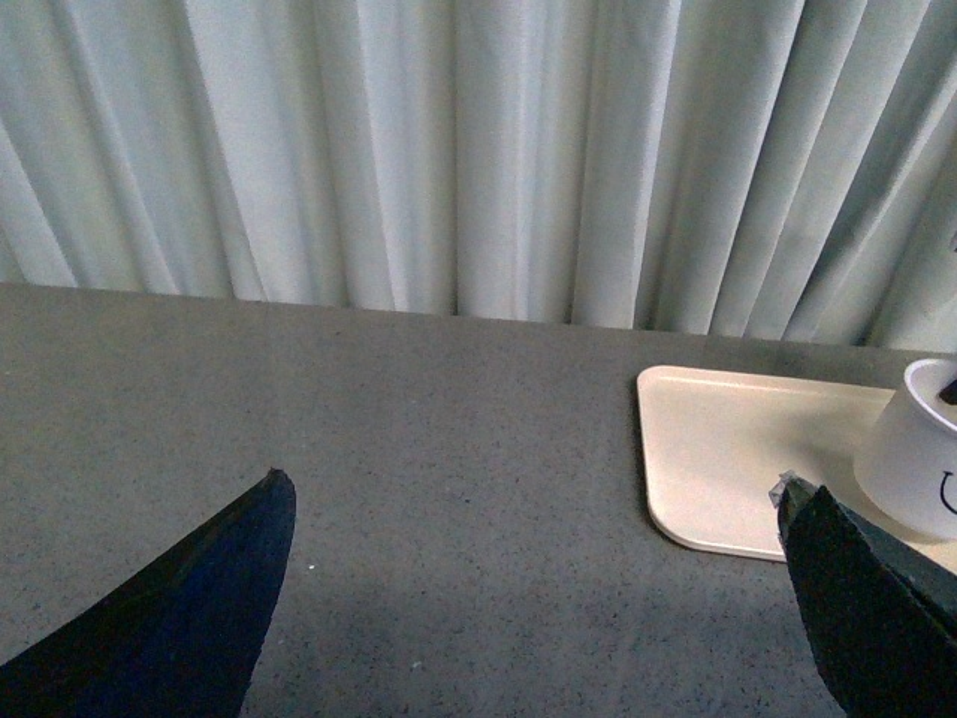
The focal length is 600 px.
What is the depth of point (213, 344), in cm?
62.3
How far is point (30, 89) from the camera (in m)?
0.595
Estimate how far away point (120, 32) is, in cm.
55.8
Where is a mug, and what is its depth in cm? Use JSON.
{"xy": [905, 462], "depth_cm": 35.6}
